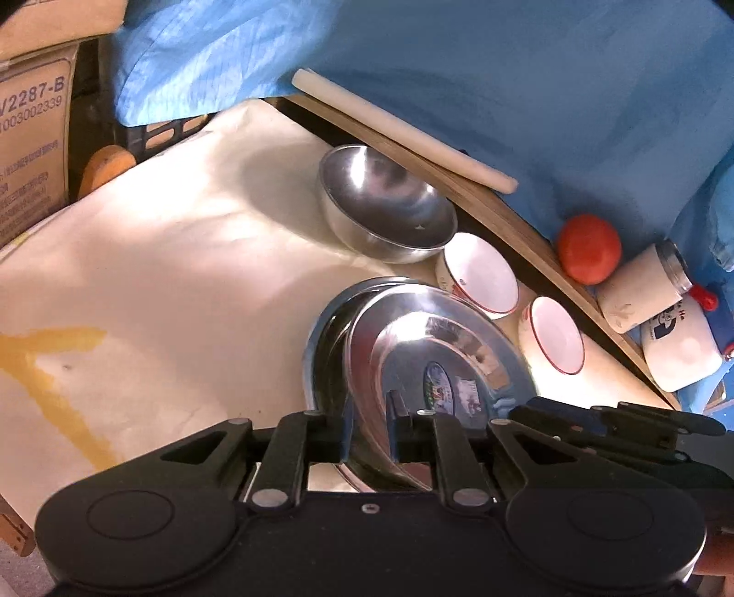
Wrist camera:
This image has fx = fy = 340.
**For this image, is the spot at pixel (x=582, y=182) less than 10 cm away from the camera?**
No.

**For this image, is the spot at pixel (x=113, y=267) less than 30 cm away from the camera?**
Yes.

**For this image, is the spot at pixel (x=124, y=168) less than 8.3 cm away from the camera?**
No.

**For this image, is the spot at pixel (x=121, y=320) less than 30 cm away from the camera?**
Yes.

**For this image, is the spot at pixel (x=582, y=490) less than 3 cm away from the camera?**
No.

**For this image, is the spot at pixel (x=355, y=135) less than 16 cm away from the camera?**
No.

